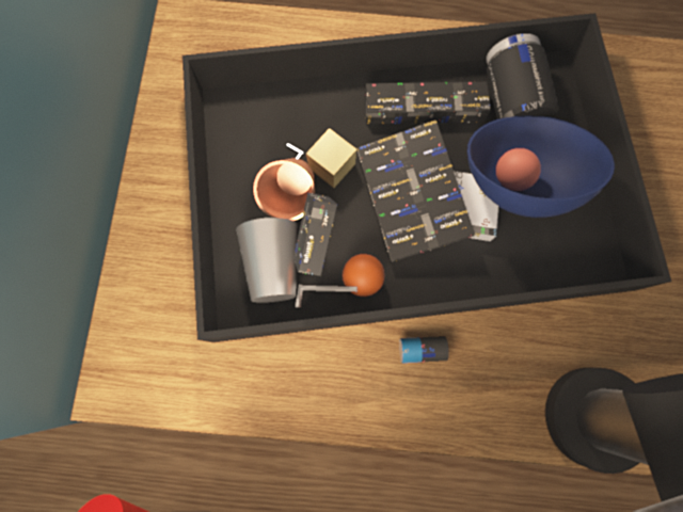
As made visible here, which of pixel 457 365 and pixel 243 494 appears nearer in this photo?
pixel 457 365

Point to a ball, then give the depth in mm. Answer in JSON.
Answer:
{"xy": [364, 274], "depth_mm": 615}

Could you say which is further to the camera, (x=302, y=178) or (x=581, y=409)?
(x=302, y=178)

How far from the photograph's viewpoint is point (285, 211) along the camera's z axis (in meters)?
0.65

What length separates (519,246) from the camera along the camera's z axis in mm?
683

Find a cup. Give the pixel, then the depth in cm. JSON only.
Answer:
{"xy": [269, 257], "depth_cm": 59.9}

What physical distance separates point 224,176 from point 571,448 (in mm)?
595

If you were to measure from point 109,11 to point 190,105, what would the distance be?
17.5cm

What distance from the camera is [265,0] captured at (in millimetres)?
1511

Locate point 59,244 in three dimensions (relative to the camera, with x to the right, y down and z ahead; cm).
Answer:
(-35.2, -1.4, 59.1)

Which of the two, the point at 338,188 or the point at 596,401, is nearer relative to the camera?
the point at 596,401

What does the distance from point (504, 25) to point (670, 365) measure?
53.1 cm

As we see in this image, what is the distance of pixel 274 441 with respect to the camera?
3.976 feet

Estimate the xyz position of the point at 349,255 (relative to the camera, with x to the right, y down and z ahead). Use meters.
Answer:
(0.011, -0.001, 0.679)

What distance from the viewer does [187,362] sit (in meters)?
0.65

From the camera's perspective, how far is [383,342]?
654 mm

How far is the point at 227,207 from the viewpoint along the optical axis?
69.4 centimetres

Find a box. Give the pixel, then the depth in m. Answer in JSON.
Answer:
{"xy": [426, 102], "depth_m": 0.697}

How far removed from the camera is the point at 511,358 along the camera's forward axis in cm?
65.0

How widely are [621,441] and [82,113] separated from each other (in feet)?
2.47
